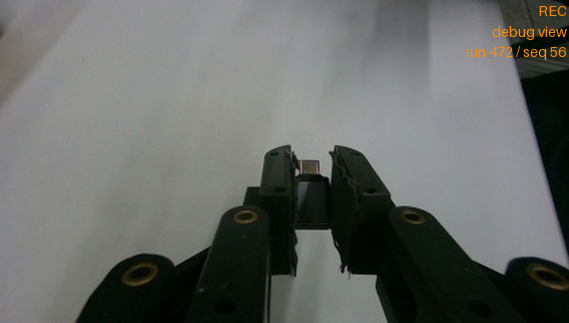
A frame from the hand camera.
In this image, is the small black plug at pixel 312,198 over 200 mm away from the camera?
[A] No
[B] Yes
[A] No
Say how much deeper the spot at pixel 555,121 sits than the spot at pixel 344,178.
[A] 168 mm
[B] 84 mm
[A] 168 mm
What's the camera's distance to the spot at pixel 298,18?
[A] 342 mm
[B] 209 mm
[B] 209 mm
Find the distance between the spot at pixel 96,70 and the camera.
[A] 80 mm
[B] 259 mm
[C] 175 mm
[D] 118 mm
[C] 175 mm
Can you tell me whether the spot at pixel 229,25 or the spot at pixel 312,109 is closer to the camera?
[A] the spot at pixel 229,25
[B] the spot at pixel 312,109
[B] the spot at pixel 312,109
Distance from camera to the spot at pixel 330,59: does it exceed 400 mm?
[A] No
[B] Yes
[A] No
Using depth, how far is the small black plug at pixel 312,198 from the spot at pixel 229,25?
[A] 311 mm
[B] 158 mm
[B] 158 mm
